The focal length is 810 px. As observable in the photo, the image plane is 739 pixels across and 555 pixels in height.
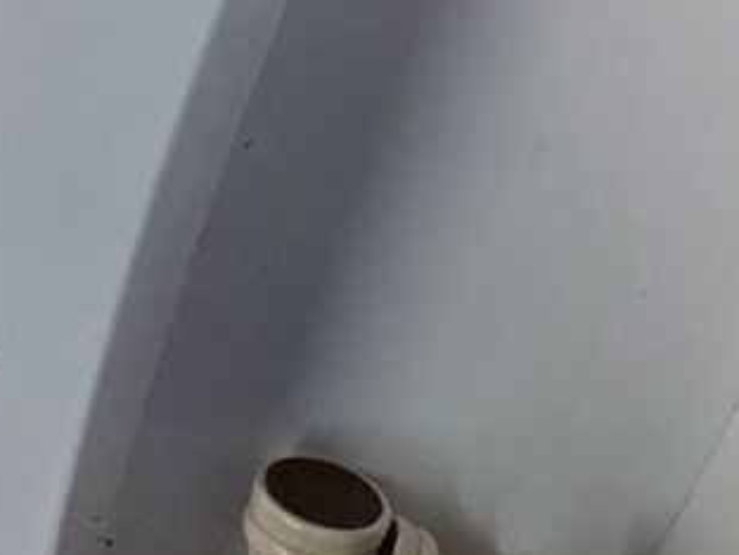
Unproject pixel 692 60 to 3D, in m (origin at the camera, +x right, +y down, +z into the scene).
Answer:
(0.040, -0.027, 0.093)

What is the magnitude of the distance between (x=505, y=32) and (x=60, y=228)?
0.061m

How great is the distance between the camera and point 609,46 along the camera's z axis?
0.303 feet

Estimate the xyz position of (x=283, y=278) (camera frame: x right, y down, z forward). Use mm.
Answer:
(-11, 0, 100)

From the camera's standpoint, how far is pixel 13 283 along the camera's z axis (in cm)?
10.1

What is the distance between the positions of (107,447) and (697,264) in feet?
0.272

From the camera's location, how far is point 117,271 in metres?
0.100

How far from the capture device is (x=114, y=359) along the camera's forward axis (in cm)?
10.3

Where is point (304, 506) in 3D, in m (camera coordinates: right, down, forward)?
(-0.008, 0.028, 0.096)

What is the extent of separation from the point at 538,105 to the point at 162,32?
46 millimetres

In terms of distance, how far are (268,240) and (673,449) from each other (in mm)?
63

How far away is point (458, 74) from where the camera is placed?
0.093 meters

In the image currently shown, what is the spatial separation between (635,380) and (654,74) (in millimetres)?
40

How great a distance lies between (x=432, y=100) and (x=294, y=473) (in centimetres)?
5.0

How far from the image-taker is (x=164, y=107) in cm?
9.5

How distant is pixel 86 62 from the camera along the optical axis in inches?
3.67

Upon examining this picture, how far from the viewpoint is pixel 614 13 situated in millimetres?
91

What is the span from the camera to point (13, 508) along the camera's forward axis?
0.110 m
